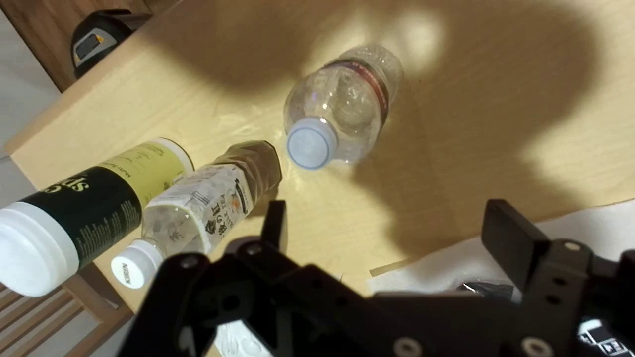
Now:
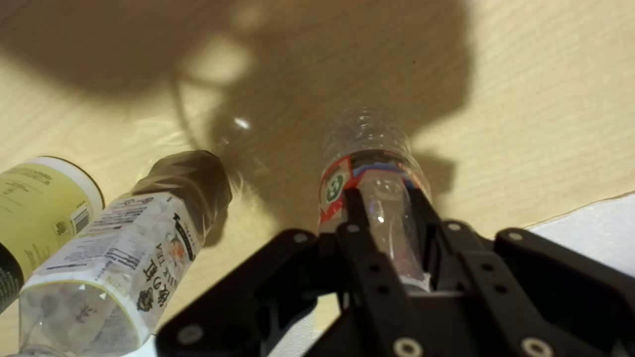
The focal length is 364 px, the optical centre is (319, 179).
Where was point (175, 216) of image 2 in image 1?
[236, 180]
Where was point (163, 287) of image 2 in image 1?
[223, 223]
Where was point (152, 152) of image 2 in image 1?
[229, 139]
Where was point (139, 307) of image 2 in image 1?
[206, 229]
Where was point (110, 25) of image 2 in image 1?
[210, 49]
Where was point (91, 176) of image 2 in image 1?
[188, 154]
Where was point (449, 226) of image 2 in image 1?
on the gripper
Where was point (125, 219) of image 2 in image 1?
[205, 177]
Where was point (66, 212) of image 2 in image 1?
[170, 176]
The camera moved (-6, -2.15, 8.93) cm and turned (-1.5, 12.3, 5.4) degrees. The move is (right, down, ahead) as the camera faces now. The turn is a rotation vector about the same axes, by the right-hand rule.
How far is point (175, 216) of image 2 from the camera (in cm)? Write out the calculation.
Match in image 1: (236, 180)
Lens distortion: small
With the camera's turn undone = (236, 180) rotated by (1.5, -12.3, -5.4) degrees = (148, 182)
Parallax in y = 182 − 216 = -34 px
Pixels from centre = 182 − 179 = 3 px
Depth = (focal length × move down − pixels from centre × move ahead) / parallax = (364 × (-2.15) − 3 × 8.93) / (-34) = (-782.6 − 26.79) / (-34) = -809.39 / (-34) = 23.8 cm
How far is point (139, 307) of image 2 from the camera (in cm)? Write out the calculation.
Match in image 1: (206, 229)
Lens distortion: small
With the camera's turn undone = (206, 229) rotated by (1.5, -12.3, -5.4) degrees = (119, 239)
Parallax in y = 239 − 307 = -68 px
Pixels from centre = 239 − 179 = 60 px
Depth = (focal length × move down − pixels from centre × move ahead) / parallax = (364 × (-2.15) − 60 × 8.93) / (-68) = (-782.6 − 535.8) / (-68) = -1318.4 / (-68) = 19.4 cm
